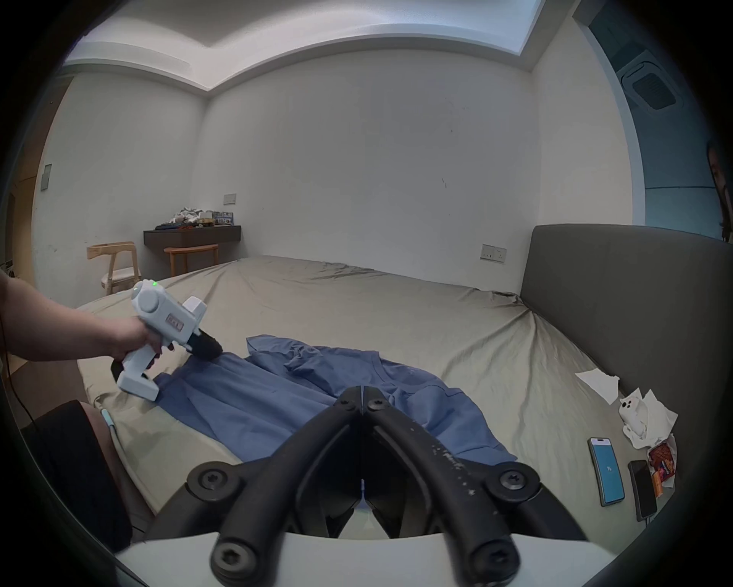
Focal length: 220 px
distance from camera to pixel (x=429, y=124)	1.11 m.
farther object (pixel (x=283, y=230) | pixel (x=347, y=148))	Pixel (x=283, y=230).
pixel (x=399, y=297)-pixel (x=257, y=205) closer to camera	Pixel (x=399, y=297).
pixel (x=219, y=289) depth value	0.80 m.
